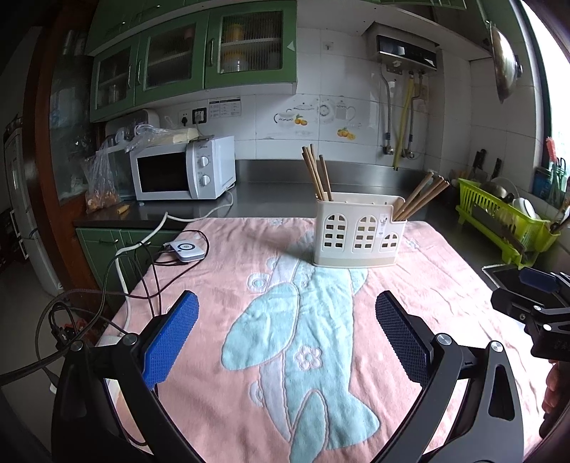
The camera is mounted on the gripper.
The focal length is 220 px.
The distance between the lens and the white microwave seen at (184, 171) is 0.796 meters.
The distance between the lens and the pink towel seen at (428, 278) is 0.401 meters.
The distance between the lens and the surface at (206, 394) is 0.199 meters.
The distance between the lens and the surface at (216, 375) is 0.227 meters.
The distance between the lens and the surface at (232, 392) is 0.209 meters.
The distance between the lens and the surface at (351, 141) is 1.076 meters.
